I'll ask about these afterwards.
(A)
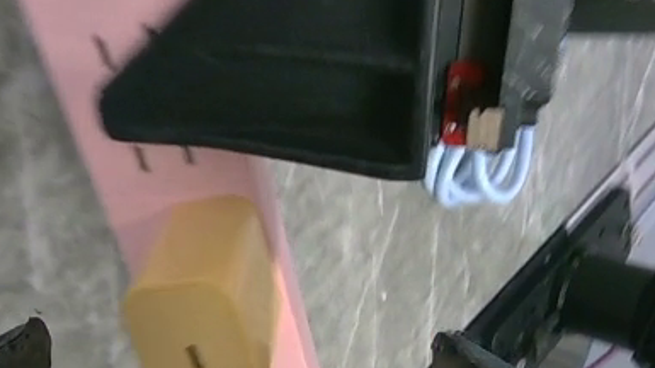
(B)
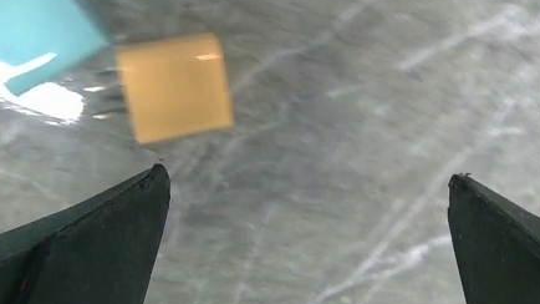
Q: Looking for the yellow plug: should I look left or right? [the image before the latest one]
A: left
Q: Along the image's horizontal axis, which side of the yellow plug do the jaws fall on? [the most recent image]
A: right
